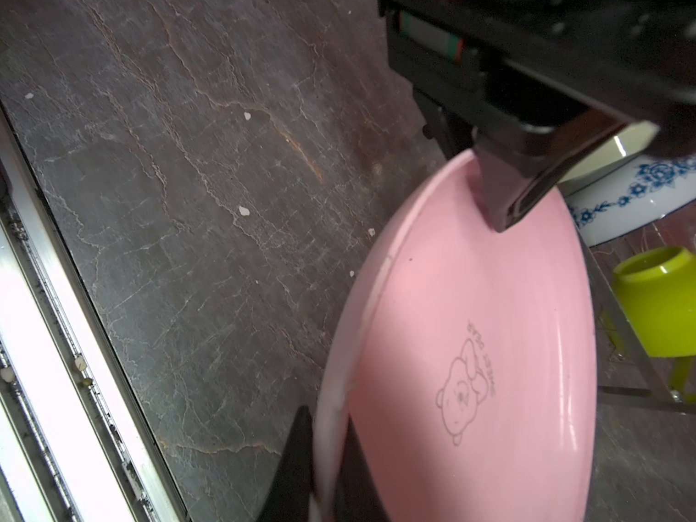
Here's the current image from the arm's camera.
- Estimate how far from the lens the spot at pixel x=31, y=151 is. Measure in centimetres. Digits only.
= 17.8
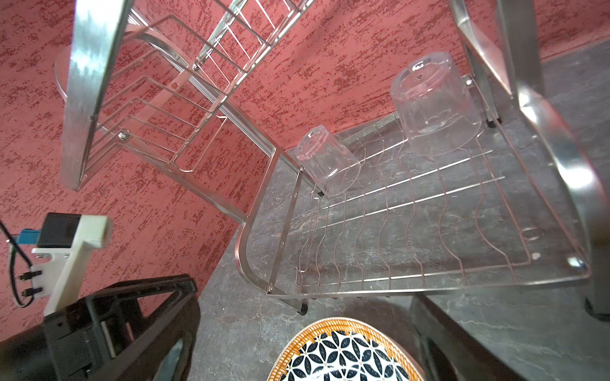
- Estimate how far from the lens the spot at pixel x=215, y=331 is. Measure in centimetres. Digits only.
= 47.3
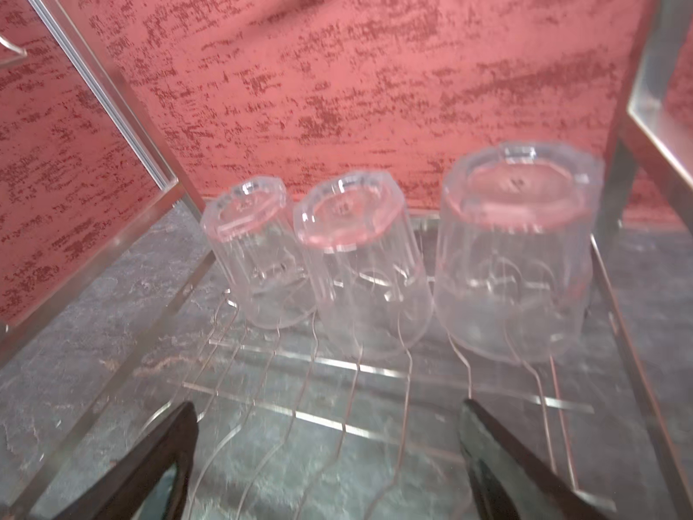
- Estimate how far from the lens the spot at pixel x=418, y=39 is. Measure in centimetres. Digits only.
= 27.6
